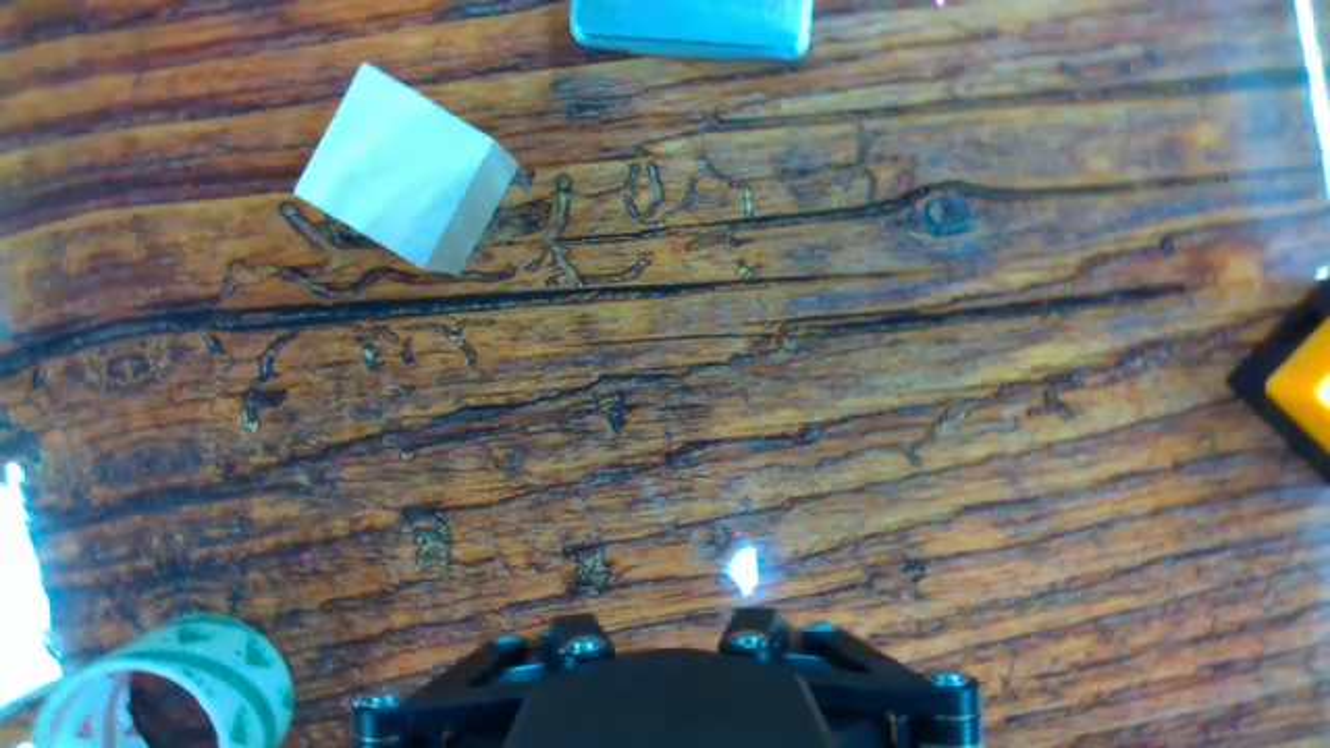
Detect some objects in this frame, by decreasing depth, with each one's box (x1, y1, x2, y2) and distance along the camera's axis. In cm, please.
1. green tape roll: [33, 615, 295, 748], 41.7 cm
2. white cube: [295, 62, 517, 274], 37.5 cm

